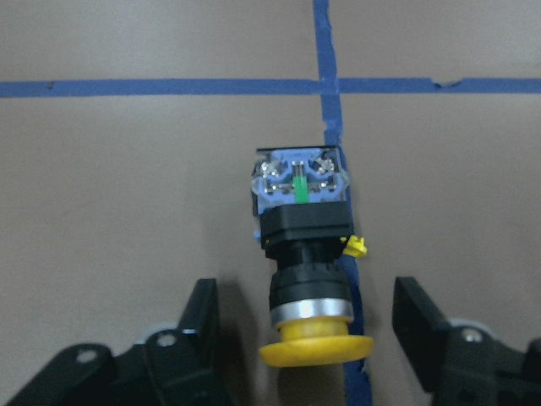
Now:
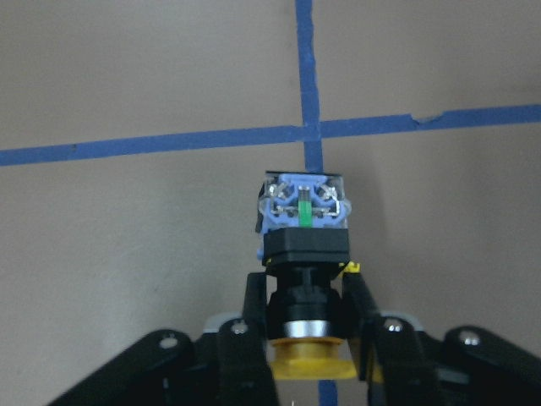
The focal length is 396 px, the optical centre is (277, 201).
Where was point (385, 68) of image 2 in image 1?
[403, 36]
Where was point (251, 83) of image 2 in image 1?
[265, 38]
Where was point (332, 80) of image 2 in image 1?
[349, 42]
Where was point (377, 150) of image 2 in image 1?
[398, 108]
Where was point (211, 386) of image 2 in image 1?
on the gripper
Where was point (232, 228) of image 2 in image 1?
[239, 177]
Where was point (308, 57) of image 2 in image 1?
[325, 20]
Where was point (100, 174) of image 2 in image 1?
[86, 113]
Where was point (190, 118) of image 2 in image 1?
[197, 65]
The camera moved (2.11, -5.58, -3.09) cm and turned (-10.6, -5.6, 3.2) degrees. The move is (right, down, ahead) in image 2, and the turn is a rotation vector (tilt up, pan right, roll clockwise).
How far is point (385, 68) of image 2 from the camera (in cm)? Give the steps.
In image 1: (403, 36)
Lens distortion: small
Corrected for the turn = (403, 36) rotated by (10.6, 5.6, -3.2) degrees = (450, -77)
Disparity in y = -77 - 68 = -145 px
Pixels from centre = -77 - 201 = -278 px
Depth = (focal length · move down - pixels from centre · move ahead) / disparity = (396 · (-5.58) - (-278) · (-3.09)) / (-145) = (-2209.68 - 859.02) / (-145) = -3068.7 / (-145) = 21.2 cm
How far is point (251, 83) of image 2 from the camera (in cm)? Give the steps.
In image 1: (265, 38)
Lens distortion: small
Corrected for the turn = (265, 38) rotated by (10.6, 5.6, -3.2) degrees = (292, -56)
Disparity in y = -56 - 83 = -139 px
Pixels from centre = -56 - 201 = -257 px
Depth = (focal length · move down - pixels from centre · move ahead) / disparity = (396 · (-5.58) - (-257) · (-3.09)) / (-139) = (-2209.68 - 794.13) / (-139) = -3003.81 / (-139) = 21.6 cm
